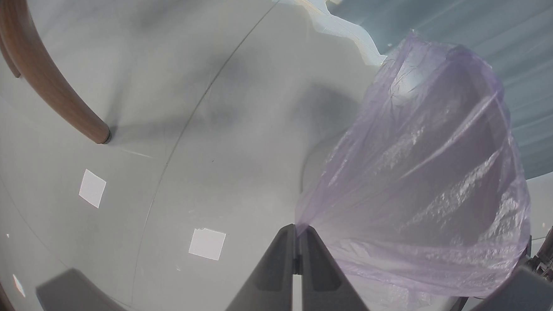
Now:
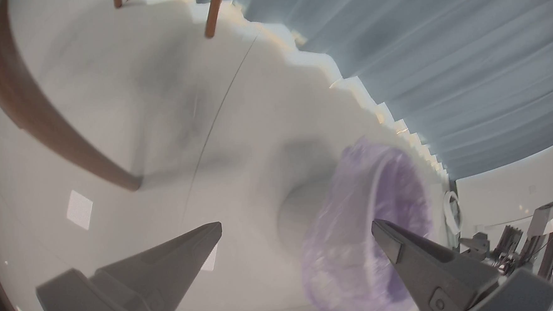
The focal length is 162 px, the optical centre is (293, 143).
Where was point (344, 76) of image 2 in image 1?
[380, 51]
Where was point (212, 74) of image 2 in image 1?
[227, 21]
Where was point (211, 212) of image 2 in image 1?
[198, 185]
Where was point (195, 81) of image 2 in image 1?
[205, 26]
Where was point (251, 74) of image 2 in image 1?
[274, 29]
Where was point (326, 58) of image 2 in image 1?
[359, 30]
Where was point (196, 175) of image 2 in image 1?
[186, 131]
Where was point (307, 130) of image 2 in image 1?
[339, 100]
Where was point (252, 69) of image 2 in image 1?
[276, 24]
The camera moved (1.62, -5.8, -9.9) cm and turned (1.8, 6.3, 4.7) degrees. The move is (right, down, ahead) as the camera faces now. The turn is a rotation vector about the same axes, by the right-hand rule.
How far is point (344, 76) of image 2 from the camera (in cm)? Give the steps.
Match in image 1: (380, 51)
Lens distortion: too large to triangulate
Depth ≈ 59.7 cm
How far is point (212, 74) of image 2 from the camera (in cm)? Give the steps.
Match in image 1: (227, 21)
Lens distortion: too large to triangulate
Depth ≈ 36.4 cm
